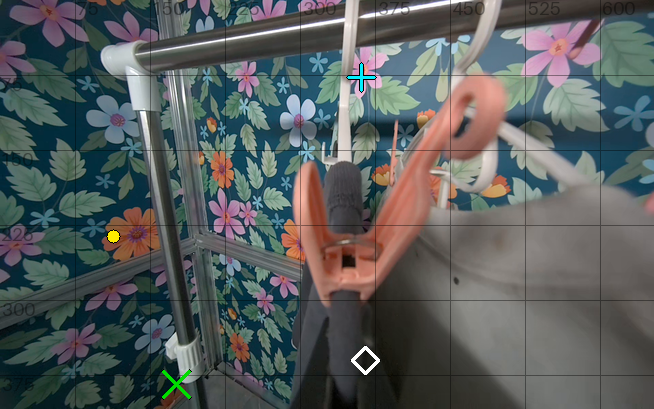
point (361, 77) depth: 370 millimetres.
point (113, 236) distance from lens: 493 millimetres.
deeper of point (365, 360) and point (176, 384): Point (176, 384).
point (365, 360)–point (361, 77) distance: 381 millimetres.
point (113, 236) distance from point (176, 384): 458 millimetres.
